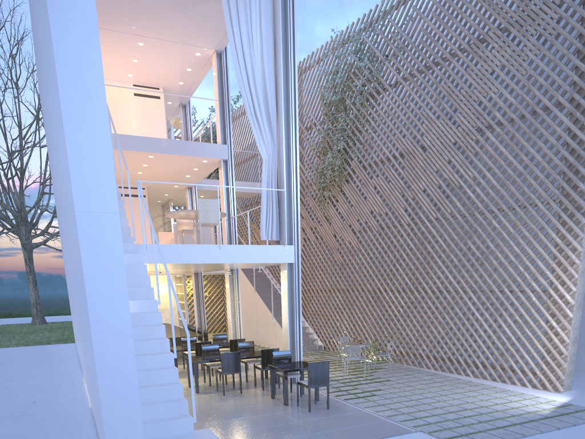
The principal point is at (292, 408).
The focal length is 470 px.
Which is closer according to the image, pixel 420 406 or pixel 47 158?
pixel 420 406

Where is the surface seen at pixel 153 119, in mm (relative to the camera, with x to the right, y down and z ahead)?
(-1967, -4090, 6645)

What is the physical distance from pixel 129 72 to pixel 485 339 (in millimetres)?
5664

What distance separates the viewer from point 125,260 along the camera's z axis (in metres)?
3.90

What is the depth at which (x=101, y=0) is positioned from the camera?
4.57 metres

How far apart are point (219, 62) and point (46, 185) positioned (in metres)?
8.59

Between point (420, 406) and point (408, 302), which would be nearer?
point (420, 406)

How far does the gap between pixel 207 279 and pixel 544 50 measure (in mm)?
7238

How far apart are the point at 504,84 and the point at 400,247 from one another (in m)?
2.20

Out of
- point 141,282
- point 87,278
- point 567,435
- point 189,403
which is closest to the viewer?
point 87,278

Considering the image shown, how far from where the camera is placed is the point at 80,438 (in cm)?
340

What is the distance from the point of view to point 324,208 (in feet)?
22.4

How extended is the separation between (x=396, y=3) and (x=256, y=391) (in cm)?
466

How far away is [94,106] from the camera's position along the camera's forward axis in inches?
82.2

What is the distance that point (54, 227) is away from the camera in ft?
44.6

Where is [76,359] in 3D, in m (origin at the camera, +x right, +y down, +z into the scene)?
(-3.24, -0.73, 7.07)

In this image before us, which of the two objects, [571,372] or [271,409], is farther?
[571,372]

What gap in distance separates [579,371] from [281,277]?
3.42m

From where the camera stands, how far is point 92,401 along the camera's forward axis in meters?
3.62

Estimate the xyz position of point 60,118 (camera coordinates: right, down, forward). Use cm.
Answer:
(-108, -135, 219)

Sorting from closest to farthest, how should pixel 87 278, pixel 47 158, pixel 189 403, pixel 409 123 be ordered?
pixel 87 278
pixel 189 403
pixel 409 123
pixel 47 158

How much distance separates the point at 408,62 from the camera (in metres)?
5.19

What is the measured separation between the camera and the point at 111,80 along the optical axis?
6339mm
